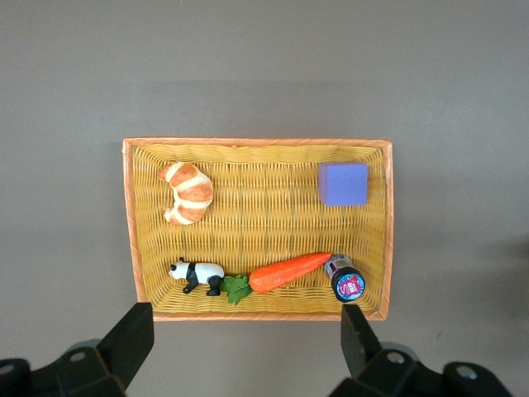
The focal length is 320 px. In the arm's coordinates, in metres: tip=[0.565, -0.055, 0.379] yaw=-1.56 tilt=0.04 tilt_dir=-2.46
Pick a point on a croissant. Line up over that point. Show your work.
Croissant: pixel (192, 186)
Spot straight below the gripper: (256, 212)
Offset right in the image: about -0.094 m
Offset up in the image: about 0.051 m
Image right, in the arm's axes = (cos(yaw), sin(yaw)) = (cos(-1.56), sin(-1.56)) = (0.011, -1.000)
Image up, in the arm's axes = (-sin(yaw), cos(yaw)) = (1.000, 0.011)
Move = offset right * image right + offset up * image up = -0.094 * (0.011, -1.000) + 0.051 * (1.000, 0.011) = (0.050, 0.095) m
New position = tip + move = (0.565, -0.055) + (0.050, 0.095) = (0.615, 0.040) m
Length of the move = sqrt(0.050^2 + 0.095^2) = 0.107 m
Lined up before moving (within 0.02 m)? 0.107 >= 0.02, so no
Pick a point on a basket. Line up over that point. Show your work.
Basket: pixel (267, 217)
Spot straight below the gripper: (256, 212)
Offset right in the image: about 0.019 m
Offset up in the image: about -0.007 m
Image right, in the arm's axes = (cos(yaw), sin(yaw)) = (cos(-1.56), sin(-1.56)) = (0.011, -1.000)
Image up, in the arm's axes = (-sin(yaw), cos(yaw)) = (1.000, 0.011)
Move = offset right * image right + offset up * image up = 0.019 * (0.011, -1.000) + (-0.007) * (1.000, 0.011) = (-0.007, -0.019) m
New position = tip + move = (0.565, -0.055) + (-0.007, -0.019) = (0.558, -0.074) m
Length of the move = sqrt((-0.007)^2 + (-0.019)^2) = 0.02025 m
Lined up before moving (within 0.02 m)? 0.02025 >= 0.02, so no
